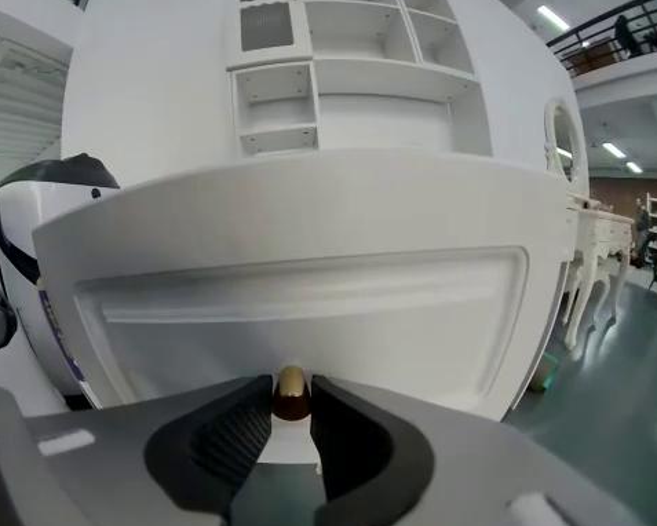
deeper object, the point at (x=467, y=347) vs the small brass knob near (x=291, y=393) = point at (x=467, y=347)
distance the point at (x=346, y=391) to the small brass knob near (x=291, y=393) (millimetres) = 28
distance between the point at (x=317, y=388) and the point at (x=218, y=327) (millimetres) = 61
